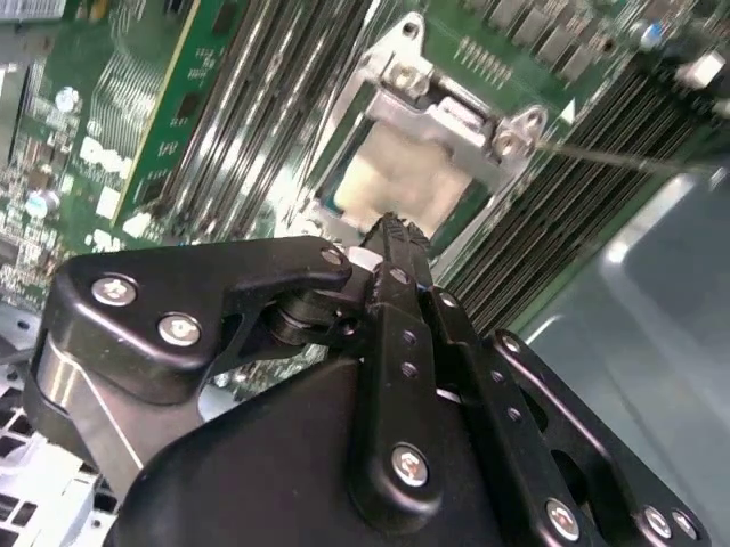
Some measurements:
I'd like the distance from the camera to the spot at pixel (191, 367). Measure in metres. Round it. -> Estimated at 0.07 metres.
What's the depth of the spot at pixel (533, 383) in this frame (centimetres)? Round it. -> It's about 11 centimetres away.
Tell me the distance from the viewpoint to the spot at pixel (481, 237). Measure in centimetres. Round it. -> Roughly 19 centimetres from the viewpoint.
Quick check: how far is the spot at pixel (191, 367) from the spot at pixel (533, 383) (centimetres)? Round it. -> That's roughly 8 centimetres.
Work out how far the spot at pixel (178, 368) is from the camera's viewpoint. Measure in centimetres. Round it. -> Somewhere near 6 centimetres.
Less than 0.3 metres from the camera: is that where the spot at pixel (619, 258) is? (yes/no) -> Yes
